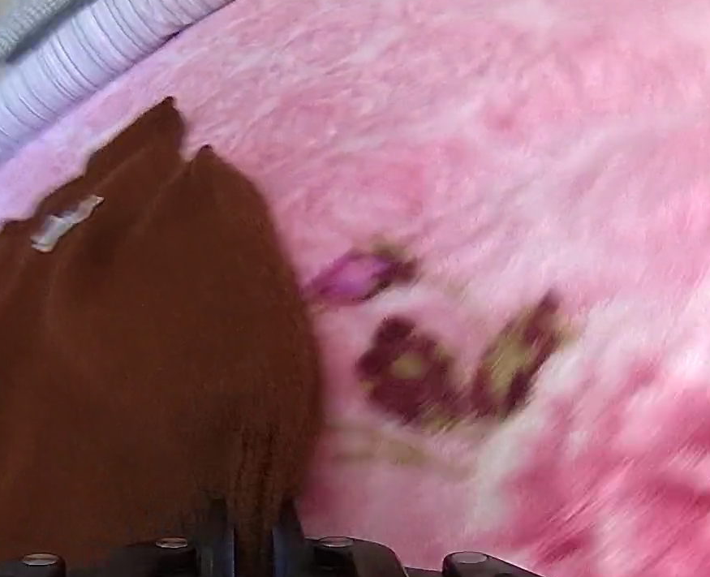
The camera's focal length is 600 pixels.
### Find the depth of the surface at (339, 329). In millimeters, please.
About 243 mm

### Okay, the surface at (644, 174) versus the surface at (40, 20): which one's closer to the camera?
The surface at (644, 174)

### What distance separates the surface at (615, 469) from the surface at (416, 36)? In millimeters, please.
About 347 mm

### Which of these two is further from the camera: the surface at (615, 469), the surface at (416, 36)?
The surface at (416, 36)

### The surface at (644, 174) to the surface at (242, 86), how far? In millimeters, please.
About 381 mm

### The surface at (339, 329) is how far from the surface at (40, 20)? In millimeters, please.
About 787 mm

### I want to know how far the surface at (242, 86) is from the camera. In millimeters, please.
About 512 mm

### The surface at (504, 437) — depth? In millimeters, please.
About 177 mm

